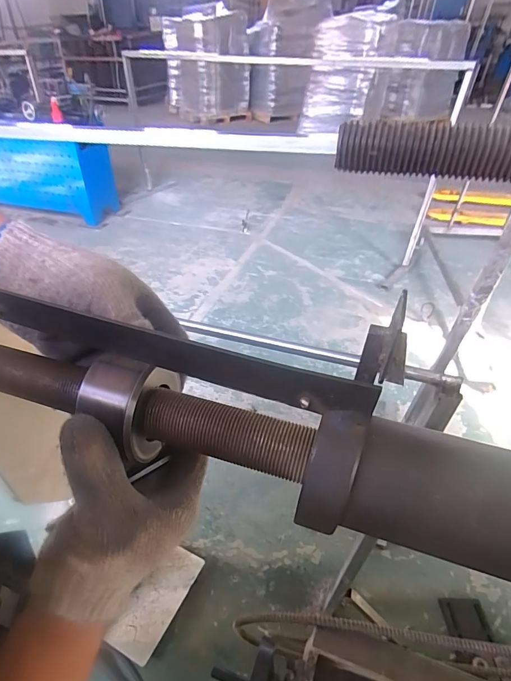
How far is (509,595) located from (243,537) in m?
0.969

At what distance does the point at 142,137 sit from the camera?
4.186 feet

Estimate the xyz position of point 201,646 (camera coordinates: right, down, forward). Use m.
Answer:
(-0.167, 0.982, 1.027)

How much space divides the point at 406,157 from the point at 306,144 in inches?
40.40

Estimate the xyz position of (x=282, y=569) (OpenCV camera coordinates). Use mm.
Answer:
(104, 860, 1286)

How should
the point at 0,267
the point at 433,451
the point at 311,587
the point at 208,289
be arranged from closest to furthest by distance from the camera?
the point at 433,451 → the point at 0,267 → the point at 311,587 → the point at 208,289

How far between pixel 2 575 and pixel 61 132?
1.473 m

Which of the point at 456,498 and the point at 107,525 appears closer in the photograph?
the point at 456,498

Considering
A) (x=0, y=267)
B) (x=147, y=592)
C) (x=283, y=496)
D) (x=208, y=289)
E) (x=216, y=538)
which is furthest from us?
(x=208, y=289)

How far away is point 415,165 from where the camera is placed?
0.227 meters

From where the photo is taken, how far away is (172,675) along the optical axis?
0.952 m

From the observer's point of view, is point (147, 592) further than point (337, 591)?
Yes

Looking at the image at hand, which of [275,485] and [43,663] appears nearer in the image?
[43,663]

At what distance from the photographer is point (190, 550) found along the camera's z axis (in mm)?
1292

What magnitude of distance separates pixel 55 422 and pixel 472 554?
1.543ft

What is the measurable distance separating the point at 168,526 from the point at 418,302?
106.73 inches

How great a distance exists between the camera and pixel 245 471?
1.671 metres

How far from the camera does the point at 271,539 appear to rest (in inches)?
53.24

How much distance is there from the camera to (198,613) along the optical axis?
112.7 cm

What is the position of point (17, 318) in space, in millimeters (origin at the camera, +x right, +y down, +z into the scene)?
(-144, -11, 224)

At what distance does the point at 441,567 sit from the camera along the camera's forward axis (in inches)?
53.77

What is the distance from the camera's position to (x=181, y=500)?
0.235 m

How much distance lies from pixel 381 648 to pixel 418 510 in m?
0.667
